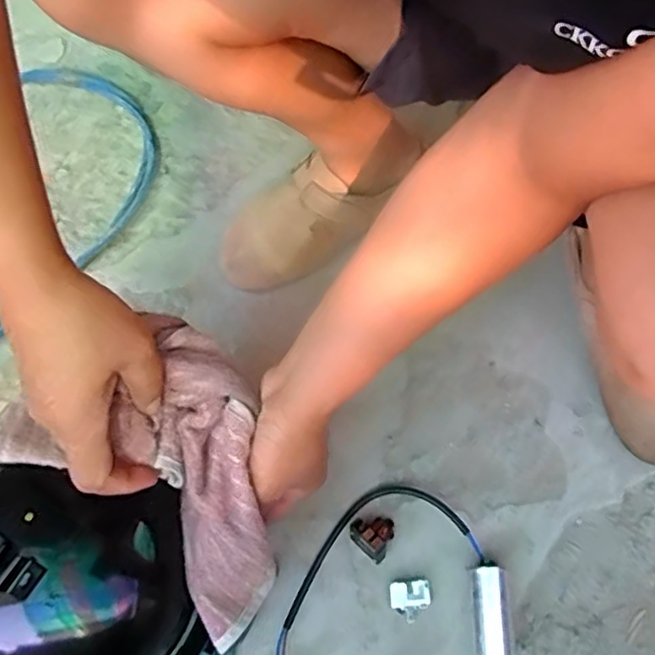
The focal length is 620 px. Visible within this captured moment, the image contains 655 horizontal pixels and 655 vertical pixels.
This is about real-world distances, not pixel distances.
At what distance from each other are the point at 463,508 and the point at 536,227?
0.307 meters

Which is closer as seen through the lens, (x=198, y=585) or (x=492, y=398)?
(x=198, y=585)

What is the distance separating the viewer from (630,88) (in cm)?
20.1

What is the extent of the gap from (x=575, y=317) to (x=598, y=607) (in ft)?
0.817

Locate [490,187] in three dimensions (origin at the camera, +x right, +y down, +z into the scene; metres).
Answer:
(0.082, -0.071, 0.304)

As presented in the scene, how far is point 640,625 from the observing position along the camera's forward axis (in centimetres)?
49.7

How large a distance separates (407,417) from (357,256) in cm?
24.6

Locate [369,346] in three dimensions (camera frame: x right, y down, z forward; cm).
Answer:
(2.6, 1.1, 37.8)

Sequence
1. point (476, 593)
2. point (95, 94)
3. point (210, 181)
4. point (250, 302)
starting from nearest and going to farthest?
1. point (476, 593)
2. point (250, 302)
3. point (210, 181)
4. point (95, 94)

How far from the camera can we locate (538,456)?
54.7cm

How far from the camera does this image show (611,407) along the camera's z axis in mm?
539

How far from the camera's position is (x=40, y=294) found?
34.2 centimetres

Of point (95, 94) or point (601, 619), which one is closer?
point (601, 619)

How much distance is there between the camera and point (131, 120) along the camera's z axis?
2.560 feet

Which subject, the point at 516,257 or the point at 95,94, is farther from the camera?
the point at 95,94

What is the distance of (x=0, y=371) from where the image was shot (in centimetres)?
65.8

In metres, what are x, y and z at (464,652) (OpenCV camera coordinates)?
(0.108, 0.253, 0.496)

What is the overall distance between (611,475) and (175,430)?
1.207ft

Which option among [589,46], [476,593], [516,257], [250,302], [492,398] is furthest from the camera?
[250,302]

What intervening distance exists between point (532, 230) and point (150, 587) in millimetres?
323

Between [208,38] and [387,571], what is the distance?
0.429 m

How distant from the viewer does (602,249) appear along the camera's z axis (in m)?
0.270

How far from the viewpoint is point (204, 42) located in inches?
11.95
